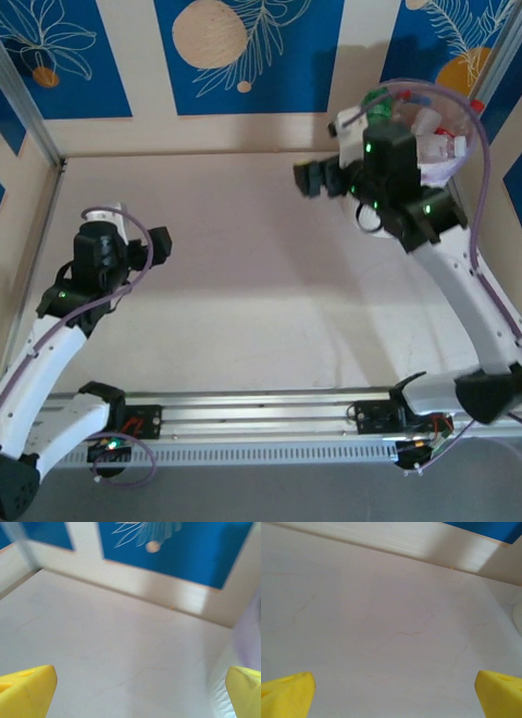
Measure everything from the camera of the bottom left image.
In the pointing direction, the distance still to close between the jaws and the tall white round plastic bin seen at (250,639) is 122 mm.
Relative to my fingers, the tall white round plastic bin seen at (250,639) is on my right.
